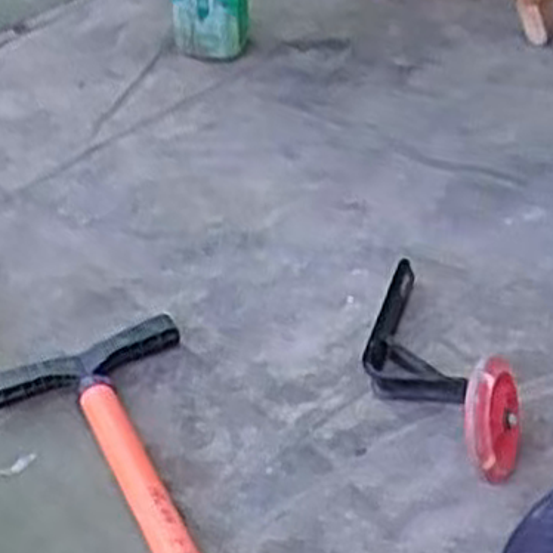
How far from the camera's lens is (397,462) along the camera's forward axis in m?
1.022

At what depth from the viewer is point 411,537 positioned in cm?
96.5

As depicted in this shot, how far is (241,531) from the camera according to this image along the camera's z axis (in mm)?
993

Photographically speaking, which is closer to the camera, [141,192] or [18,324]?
[18,324]

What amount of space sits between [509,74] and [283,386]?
0.565 metres

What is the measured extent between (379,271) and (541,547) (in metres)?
0.821

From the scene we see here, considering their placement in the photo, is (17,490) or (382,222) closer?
(17,490)

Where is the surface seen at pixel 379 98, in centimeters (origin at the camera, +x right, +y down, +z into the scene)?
(12.6, -21.7, 142.3)

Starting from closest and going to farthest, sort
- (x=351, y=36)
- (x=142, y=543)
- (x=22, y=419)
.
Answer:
(x=142, y=543), (x=22, y=419), (x=351, y=36)

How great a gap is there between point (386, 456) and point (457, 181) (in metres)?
0.396

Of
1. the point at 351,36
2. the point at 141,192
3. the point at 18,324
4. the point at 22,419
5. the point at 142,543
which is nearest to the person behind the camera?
the point at 142,543

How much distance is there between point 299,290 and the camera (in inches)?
47.17

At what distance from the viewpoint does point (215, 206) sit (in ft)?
4.325

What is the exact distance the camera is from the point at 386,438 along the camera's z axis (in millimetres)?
1038

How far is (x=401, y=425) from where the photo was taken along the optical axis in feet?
3.427

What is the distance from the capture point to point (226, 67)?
4.925 ft

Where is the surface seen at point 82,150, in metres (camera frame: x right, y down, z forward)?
(-0.238, -0.154, 1.417)

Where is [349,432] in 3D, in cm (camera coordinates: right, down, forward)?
(6.8, 14.5, 105.0)

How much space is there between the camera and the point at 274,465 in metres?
1.041

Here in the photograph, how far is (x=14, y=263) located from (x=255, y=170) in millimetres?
300

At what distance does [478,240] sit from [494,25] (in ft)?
1.315

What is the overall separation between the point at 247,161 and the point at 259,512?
49.8cm

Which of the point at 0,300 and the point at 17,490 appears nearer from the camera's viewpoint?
the point at 17,490
